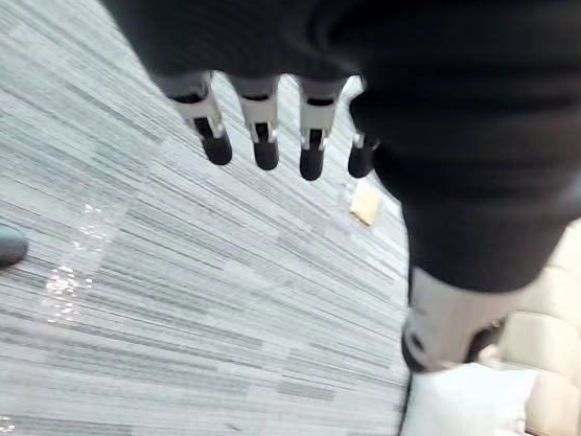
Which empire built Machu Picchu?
The Inca Empire
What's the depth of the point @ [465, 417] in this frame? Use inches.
37.1in.
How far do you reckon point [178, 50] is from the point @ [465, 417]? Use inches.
48.7in.
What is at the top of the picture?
It is a robotic hand with a black body and white, black-tipped fingers.
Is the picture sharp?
No, it is rather blurry, and the light areas look washed out.
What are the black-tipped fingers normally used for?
They are normally used for gripping and picking up objects.
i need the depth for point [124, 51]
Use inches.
23.1in.
